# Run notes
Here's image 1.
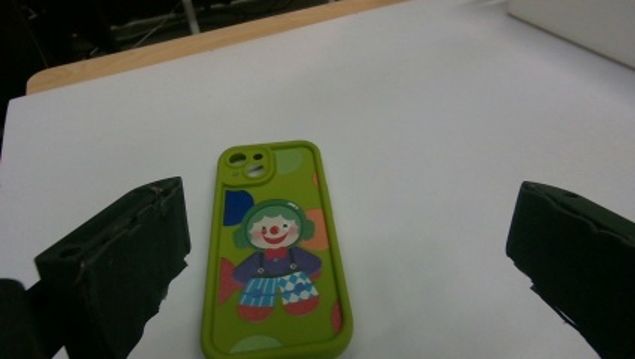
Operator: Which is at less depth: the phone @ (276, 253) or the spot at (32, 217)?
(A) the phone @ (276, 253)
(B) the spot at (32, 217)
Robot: A
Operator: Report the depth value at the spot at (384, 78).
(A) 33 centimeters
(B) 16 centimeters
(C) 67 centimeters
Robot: A
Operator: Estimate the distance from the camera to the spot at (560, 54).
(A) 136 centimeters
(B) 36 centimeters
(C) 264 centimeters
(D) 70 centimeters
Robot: B
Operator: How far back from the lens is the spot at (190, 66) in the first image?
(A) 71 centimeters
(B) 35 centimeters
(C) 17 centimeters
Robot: B
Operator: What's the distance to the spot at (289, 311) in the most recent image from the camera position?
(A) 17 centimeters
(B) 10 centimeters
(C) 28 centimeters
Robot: A
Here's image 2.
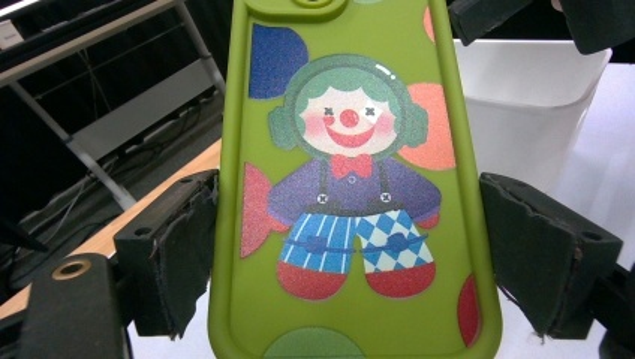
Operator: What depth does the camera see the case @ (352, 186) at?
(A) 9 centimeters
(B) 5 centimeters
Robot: A
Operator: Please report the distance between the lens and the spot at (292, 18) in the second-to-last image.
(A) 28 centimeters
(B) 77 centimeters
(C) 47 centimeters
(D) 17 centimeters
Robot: C
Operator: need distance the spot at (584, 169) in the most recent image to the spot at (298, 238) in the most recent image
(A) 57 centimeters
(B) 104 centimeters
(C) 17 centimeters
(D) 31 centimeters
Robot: D
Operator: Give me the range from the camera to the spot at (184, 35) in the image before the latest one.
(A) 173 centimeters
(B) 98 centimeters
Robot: A
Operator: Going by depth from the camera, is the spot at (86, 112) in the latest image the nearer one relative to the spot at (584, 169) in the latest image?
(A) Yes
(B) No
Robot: B
